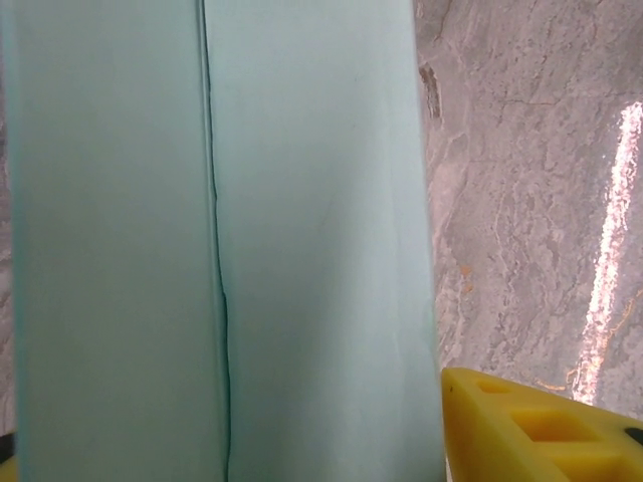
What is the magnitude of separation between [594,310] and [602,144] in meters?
0.066

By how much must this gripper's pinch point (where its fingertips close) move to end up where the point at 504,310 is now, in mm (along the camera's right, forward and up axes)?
(71, 66, 7)

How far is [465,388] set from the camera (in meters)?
0.077

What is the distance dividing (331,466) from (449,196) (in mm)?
125

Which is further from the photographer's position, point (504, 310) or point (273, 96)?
point (504, 310)

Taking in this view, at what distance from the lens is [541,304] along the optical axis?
0.513 feet

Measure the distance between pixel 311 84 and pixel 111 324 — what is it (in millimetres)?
52

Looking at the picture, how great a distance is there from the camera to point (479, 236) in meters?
0.162

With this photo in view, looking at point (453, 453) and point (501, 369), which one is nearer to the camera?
point (453, 453)

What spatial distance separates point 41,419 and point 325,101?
67 millimetres

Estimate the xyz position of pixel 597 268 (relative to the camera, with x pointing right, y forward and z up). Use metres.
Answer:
(0.106, 0.153, -0.011)

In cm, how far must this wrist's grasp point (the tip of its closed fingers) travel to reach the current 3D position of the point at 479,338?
9.1

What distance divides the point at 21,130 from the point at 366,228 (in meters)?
0.057

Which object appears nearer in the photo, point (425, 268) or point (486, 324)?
point (425, 268)

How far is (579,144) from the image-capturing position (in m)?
0.156

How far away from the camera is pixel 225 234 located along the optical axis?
0.226ft

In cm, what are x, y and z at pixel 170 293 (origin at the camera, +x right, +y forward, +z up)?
(-2.5, 6.4, -0.8)

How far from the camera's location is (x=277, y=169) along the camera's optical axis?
2.74 inches

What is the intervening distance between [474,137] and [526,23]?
5.1 cm

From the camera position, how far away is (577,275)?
0.154 meters

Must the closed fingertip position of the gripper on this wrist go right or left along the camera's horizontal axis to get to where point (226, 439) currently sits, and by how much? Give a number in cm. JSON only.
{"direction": "left", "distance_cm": 1.8}

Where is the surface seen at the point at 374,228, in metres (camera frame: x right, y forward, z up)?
(0.008, 0.069, 0.002)

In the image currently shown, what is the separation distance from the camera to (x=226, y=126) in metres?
0.070

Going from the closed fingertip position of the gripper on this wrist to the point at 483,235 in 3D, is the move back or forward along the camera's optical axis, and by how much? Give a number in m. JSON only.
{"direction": "forward", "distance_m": 0.069}

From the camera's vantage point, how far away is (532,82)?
16.0 centimetres
